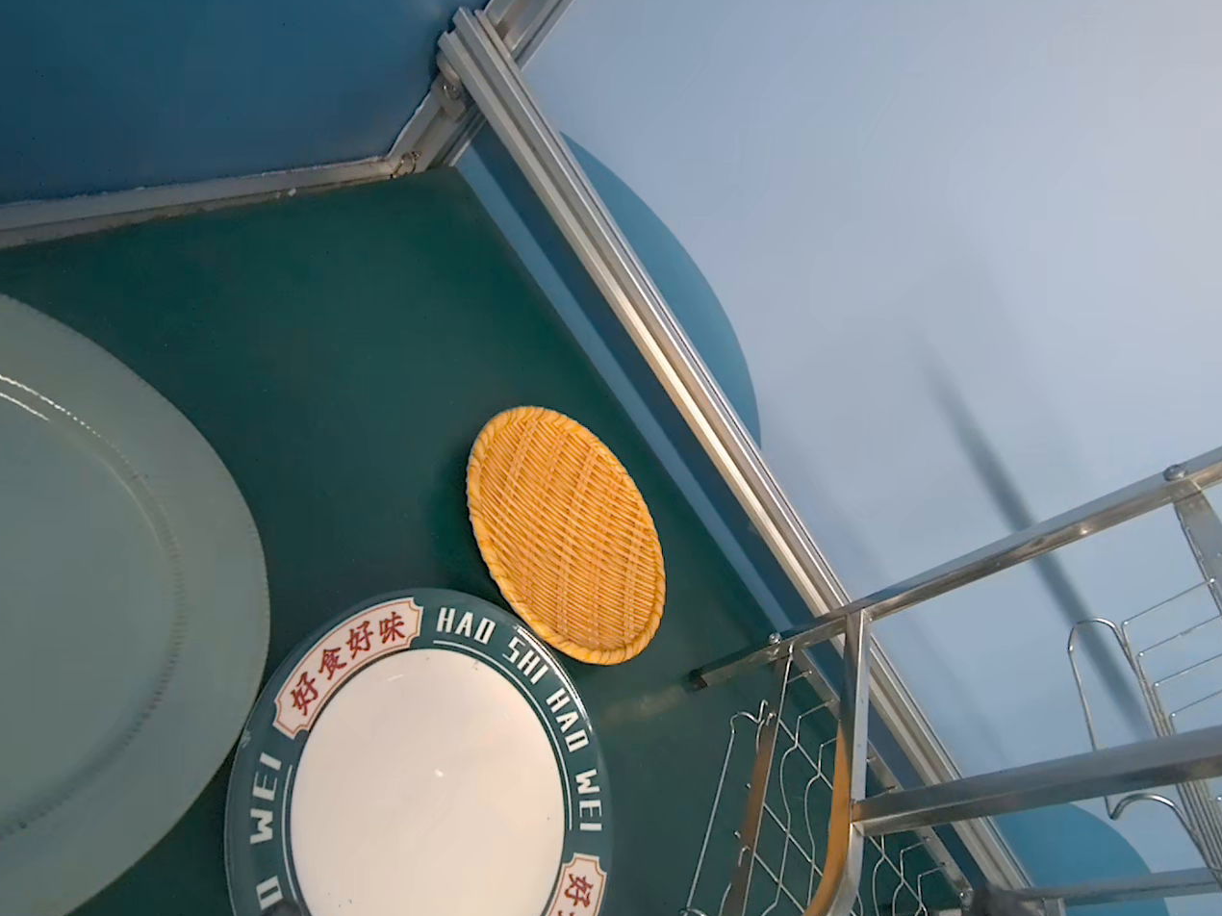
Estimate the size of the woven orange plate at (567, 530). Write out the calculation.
Real size ~ 17.2 cm
Opposite edges: (504, 411), (628, 659)
Apparent size = sqrt((628 - 504)**2 + (659 - 411)**2) = 277 px
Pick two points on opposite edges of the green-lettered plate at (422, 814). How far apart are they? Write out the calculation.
Real size ~ 18.3 cm
Opposite edges: (225, 827), (606, 827)
Apparent size = 606 - 225 = 381 px
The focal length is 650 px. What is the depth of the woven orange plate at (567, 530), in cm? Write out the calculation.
Distance = focal length * real size / apparent size = 650 * 17.2 / 277 = 40.4 cm
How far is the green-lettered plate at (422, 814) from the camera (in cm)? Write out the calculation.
Distance = focal length * real size / apparent size = 650 * 18.3 / 381 = 31.2 cm
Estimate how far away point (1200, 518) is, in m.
0.300
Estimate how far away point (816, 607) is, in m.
0.555
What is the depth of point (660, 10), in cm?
42.9
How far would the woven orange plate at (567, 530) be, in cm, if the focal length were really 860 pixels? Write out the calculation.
Distance = focal length * real size / apparent size = 860 * 17.2 / 277 = 53.4 cm
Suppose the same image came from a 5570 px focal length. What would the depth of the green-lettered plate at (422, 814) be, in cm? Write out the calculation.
Distance = focal length * real size / apparent size = 5570 * 18.3 / 381 = 267.5 cm
